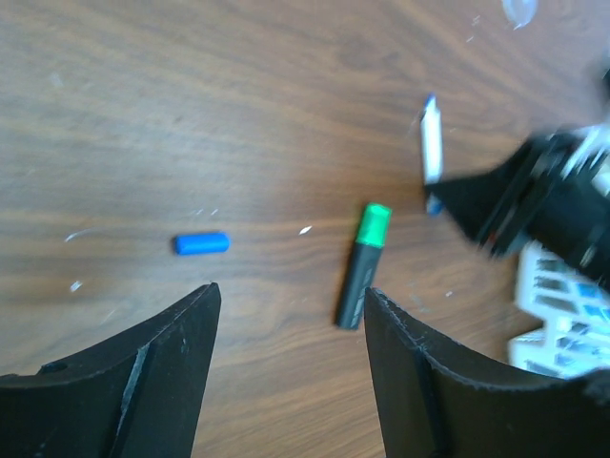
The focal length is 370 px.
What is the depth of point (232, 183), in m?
0.242
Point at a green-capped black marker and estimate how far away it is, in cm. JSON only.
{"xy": [369, 243], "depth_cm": 30.3}
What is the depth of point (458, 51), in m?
0.375
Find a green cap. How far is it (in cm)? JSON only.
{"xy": [376, 218], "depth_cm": 30.5}
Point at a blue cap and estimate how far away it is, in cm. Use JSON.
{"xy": [213, 242], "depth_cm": 22.7}
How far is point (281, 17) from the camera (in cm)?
25.1
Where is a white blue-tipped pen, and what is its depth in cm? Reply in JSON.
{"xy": [431, 118], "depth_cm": 35.4}
